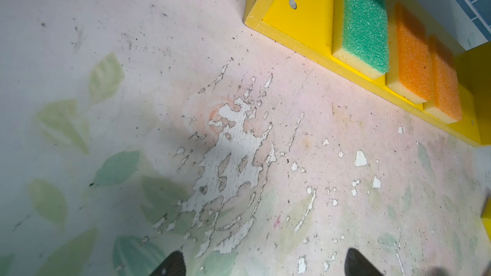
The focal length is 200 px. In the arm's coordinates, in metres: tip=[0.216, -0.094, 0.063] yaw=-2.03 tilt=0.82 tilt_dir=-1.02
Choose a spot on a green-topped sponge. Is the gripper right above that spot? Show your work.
Green-topped sponge: at (361, 18)
Where the gripper would land: (220, 234)
Offset right in the image ≈ 0.135 m
Offset up in the image ≈ 0.195 m
Image right, in the arm's axes = (cos(yaw), sin(yaw)) = (cos(-2.03), sin(-2.03)) = (-0.443, -0.896)
Image up, in the arm's axes = (-sin(yaw), cos(yaw)) = (0.896, -0.443)
Move = offset right × image right + offset up × image up = 0.135 × (-0.443, -0.896) + 0.195 × (0.896, -0.443) = (0.115, -0.207) m
Goal = tip + move = (0.216, -0.094) + (0.115, -0.207) = (0.331, -0.301) m
Length of the move = √(0.115² + (-0.207)²) = 0.237 m
Lined up (within 0.02 m)? 0.237 ≥ 0.02, so no
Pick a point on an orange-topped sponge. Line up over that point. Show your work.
Orange-topped sponge: at (409, 76)
Where the gripper would land: (220, 234)
Offset right in the image ≈ 0.223 m
Offset up in the image ≈ 0.156 m
Image right, in the arm's axes = (cos(yaw), sin(yaw)) = (cos(-2.03), sin(-2.03)) = (-0.443, -0.896)
Image up, in the arm's axes = (-sin(yaw), cos(yaw)) = (0.896, -0.443)
Move = offset right × image right + offset up × image up = 0.223 × (-0.443, -0.896) + 0.156 × (0.896, -0.443) = (0.041, -0.269) m
Goal = tip + move = (0.216, -0.094) + (0.041, -0.269) = (0.257, -0.363) m
Length of the move = √(0.041² + (-0.269)²) = 0.272 m
Lined up before moving (within 0.02 m)? 0.272 ≥ 0.02, so no
